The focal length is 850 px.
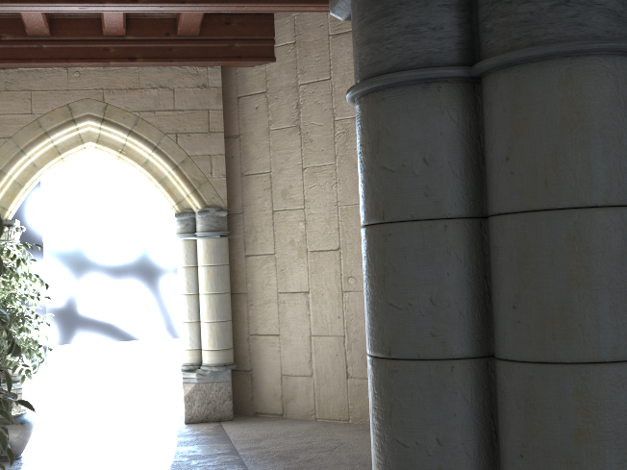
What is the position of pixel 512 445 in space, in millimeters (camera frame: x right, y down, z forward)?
(313, 333, 1358)

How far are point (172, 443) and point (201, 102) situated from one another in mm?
2784

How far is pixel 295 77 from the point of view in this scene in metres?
6.95

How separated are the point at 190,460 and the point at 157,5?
294cm

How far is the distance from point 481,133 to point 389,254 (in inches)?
9.9

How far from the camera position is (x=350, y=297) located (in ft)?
21.8

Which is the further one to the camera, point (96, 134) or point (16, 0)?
point (96, 134)

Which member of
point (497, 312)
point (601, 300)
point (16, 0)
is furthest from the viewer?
point (16, 0)

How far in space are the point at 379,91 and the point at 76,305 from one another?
756 cm

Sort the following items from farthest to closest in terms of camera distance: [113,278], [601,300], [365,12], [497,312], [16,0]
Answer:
[113,278]
[16,0]
[365,12]
[497,312]
[601,300]

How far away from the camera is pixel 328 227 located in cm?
677

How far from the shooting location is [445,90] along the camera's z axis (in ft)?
4.70

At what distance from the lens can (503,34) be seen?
1.36m

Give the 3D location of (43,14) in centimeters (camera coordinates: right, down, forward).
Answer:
(-197, -161, 617)

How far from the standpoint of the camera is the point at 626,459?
4.22 ft

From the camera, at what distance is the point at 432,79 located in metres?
1.43

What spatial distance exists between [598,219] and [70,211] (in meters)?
7.83

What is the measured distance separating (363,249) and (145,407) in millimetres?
6715

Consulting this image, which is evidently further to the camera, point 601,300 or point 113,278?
point 113,278

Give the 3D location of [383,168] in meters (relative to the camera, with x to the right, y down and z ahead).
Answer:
(0.12, -0.11, 1.47)

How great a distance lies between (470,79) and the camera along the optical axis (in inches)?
56.9

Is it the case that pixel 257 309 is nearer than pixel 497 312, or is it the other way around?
pixel 497 312

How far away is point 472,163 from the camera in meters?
1.44
